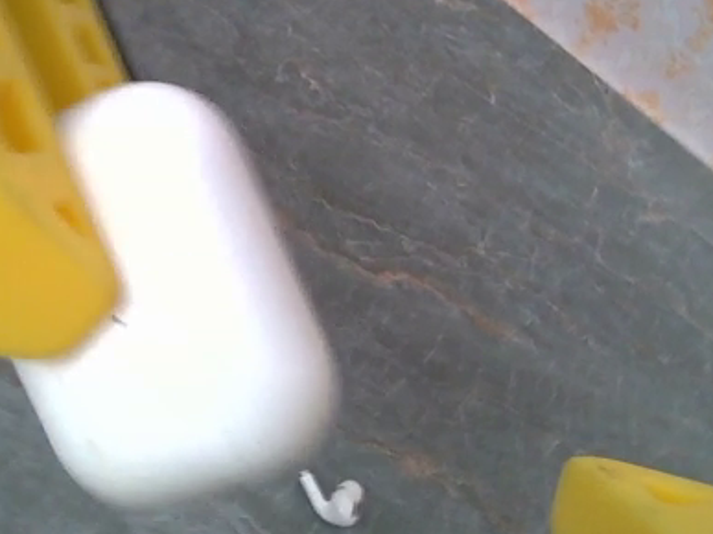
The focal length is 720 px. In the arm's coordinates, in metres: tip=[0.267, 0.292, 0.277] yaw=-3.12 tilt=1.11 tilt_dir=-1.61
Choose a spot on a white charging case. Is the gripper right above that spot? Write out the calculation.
White charging case: at (203, 393)
Going straight down, the gripper lands at: (250, 505)
Gap right in the picture ≈ -0.008 m
Gap up in the picture ≈ 0.011 m
Picture right, in the arm's axes = (cos(yaw), sin(yaw)) = (cos(-3.12), sin(-3.12)) = (-1.000, -0.022)
Picture up, in the arm's axes = (-sin(yaw), cos(yaw)) = (0.022, -1.000)
Move = gap right * picture right + gap up * picture up = -0.008 * (-1.000, -0.022) + 0.011 * (0.022, -1.000) = (0.008, -0.011) m
Goal = tip + move = (0.267, 0.292) + (0.008, -0.011) = (0.275, 0.281) m
Distance to move = sqrt(0.008^2 + (-0.011)^2) = 0.014 m
Lined up (within 0.02 m)? 0.014 < 0.02, so yes
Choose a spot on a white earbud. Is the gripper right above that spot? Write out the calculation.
White earbud: at (339, 510)
Going straight down, the gripper lands at: (250, 505)
Gap right in the picture ≈ 0.073 m
Gap up in the picture ≈ 0.068 m
Picture right, in the arm's axes = (cos(yaw), sin(yaw)) = (cos(-3.12), sin(-3.12)) = (-1.000, -0.022)
Picture up, in the arm's axes = (-sin(yaw), cos(yaw)) = (0.022, -1.000)
Move = gap right * picture right + gap up * picture up = 0.073 * (-1.000, -0.022) + 0.068 * (0.022, -1.000) = (-0.072, -0.070) m
Goal = tip + move = (0.267, 0.292) + (-0.072, -0.070) = (0.195, 0.222) m
Distance to move = sqrt((-0.072)^2 + (-0.070)^2) = 0.100 m
Lined up (within 0.02 m)? 0.100 >= 0.02, so no
